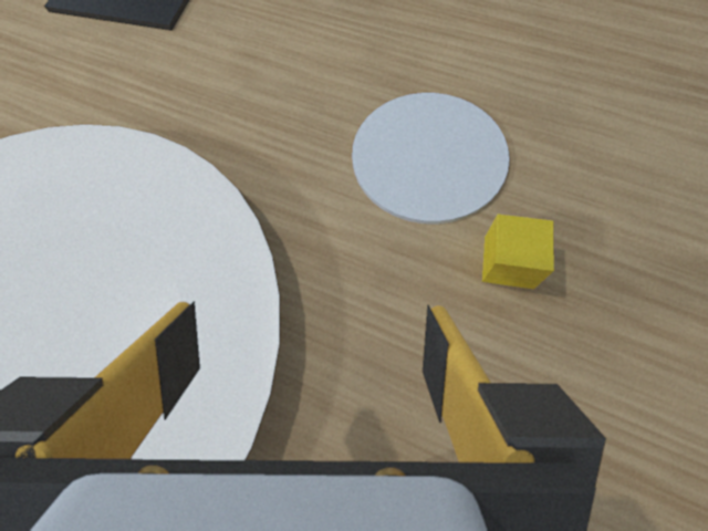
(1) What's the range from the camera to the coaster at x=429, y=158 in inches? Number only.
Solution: 10
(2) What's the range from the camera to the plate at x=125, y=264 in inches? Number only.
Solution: 9
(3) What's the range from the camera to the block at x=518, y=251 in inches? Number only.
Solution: 8
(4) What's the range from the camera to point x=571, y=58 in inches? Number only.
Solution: 11
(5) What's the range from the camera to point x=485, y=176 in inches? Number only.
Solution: 10
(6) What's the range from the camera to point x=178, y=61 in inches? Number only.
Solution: 12
